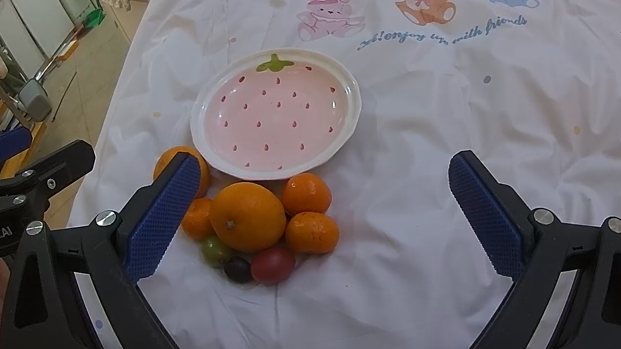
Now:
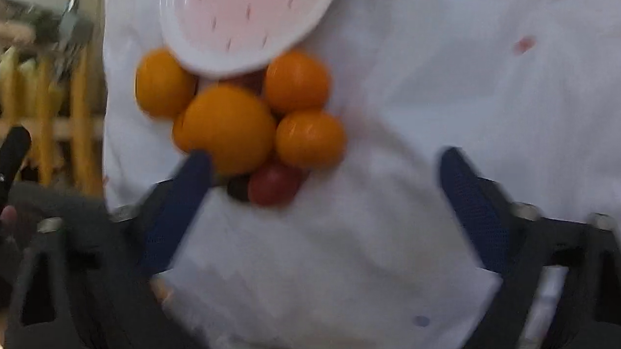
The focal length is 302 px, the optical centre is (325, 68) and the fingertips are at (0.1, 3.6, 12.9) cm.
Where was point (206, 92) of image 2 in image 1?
[235, 184]
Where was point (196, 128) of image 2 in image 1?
[227, 202]
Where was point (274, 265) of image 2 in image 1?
[260, 332]
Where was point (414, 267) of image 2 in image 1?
[392, 321]
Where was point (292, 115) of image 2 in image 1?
[303, 213]
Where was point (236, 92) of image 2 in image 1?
[262, 187]
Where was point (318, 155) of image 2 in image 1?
[322, 239]
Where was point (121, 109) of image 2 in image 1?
[121, 182]
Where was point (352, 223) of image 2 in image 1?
[339, 293]
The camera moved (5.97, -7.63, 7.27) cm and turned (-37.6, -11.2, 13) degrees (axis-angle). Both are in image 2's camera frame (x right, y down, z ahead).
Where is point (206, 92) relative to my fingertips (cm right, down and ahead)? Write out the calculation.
In image 1: (235, 184)
Lens distortion: too large to triangulate
Depth ≈ 19.4 cm
Right of the camera ≈ -8.1 cm
Down from the camera ≈ 1.6 cm
Offset = (right, down, depth) − fingertips = (-8.1, 1.6, 19.4) − (0.1, 3.6, 12.9) = (-8.2, -2.0, 6.5) cm
Between the fingers? no
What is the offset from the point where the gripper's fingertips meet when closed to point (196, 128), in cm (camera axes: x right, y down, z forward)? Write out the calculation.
In image 1: (227, 202)
Lens distortion: too large to triangulate
Depth ≈ 17.5 cm
Right of the camera ≈ -8.1 cm
Down from the camera ≈ 3.8 cm
Offset = (right, down, depth) − fingertips = (-8.1, 3.8, 17.5) − (0.1, 3.6, 12.9) = (-8.2, 0.2, 4.6) cm
Between the fingers? no
